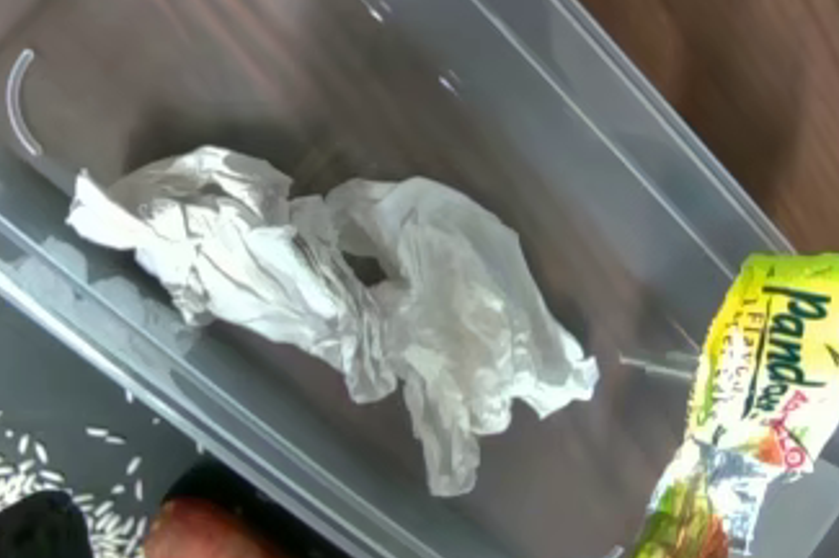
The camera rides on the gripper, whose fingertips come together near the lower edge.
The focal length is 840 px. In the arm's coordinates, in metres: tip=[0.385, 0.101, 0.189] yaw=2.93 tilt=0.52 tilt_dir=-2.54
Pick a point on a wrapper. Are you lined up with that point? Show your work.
Wrapper: at (811, 303)
Spot straight below the gripper: (260, 302)
Error right in the picture ≈ 0.138 m
Error up in the picture ≈ 0.004 m
Picture right, in the arm's axes = (cos(yaw), sin(yaw)) = (cos(2.93), sin(2.93)) = (-0.978, 0.210)
Picture up, in the arm's axes = (-sin(yaw), cos(yaw)) = (-0.210, -0.978)
Move = error right × picture right + error up × picture up = 0.138 × (-0.978, 0.210) + 0.004 × (-0.210, -0.978) = (-0.136, 0.025) m
Target = tip + move = (0.385, 0.101) + (-0.136, 0.025) = (0.249, 0.126) m
Length of the move = √((-0.136)² + 0.025²) = 0.138 m
Lined up (within 0.02 m)? 0.138 ≥ 0.02, so no
